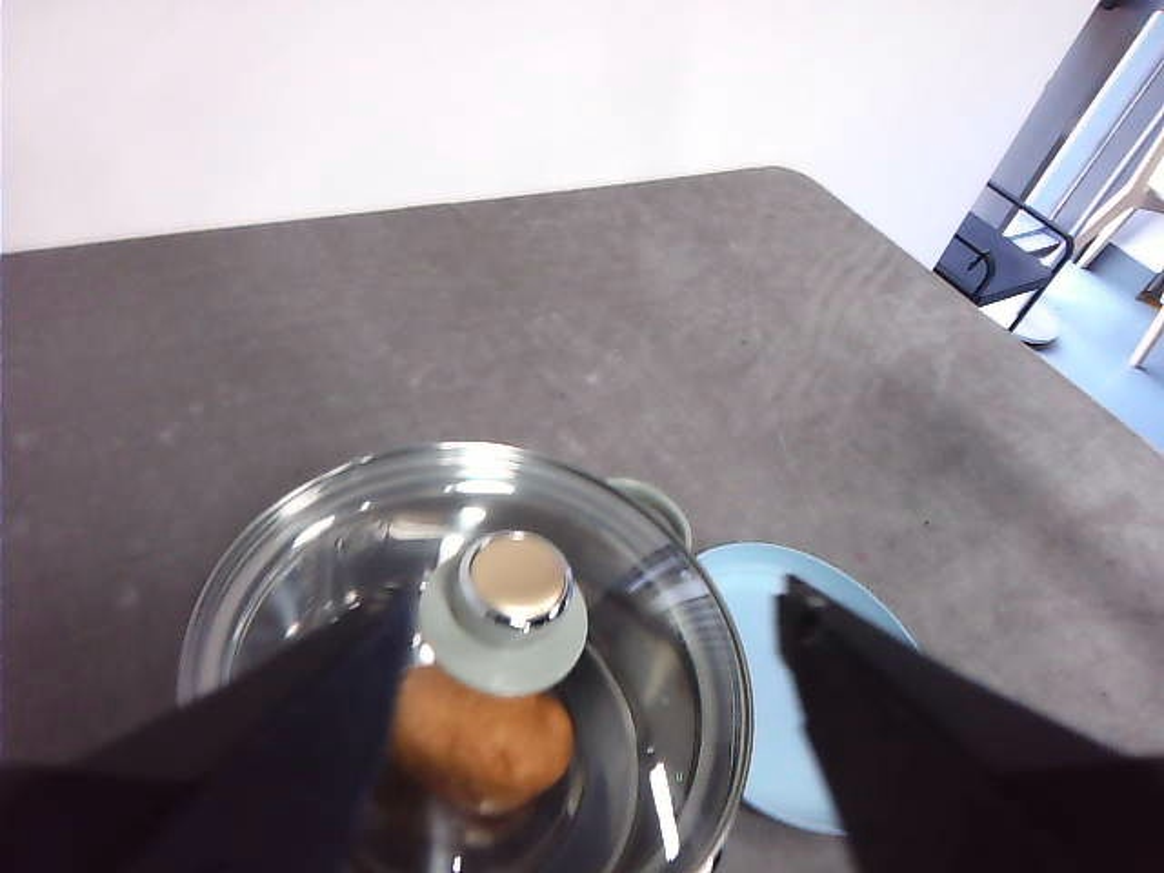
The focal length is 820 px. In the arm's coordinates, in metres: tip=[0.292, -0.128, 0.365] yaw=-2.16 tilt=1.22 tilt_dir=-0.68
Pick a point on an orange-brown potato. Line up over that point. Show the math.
Orange-brown potato: at (482, 737)
Where the gripper would land: below the image
Offset right in the image ~ 0.005 m
Offset up in the image ~ 0.118 m
Image right, in the arm's axes = (cos(yaw), sin(yaw)) = (cos(-2.16), sin(-2.16)) = (-0.556, -0.831)
Image up, in the arm's axes = (-sin(yaw), cos(yaw)) = (0.831, -0.556)
Move = offset right * image right + offset up * image up = 0.005 * (-0.556, -0.831) + 0.118 * (0.831, -0.556) = (0.095, -0.070) m
New position = tip + move = (0.292, -0.128) + (0.095, -0.070) = (0.387, -0.198) m
Length of the move = sqrt(0.095**2 + (-0.070)**2) = 0.118 m
Lined up before the move (within 0.02 m)? 0.118 >= 0.02, so no
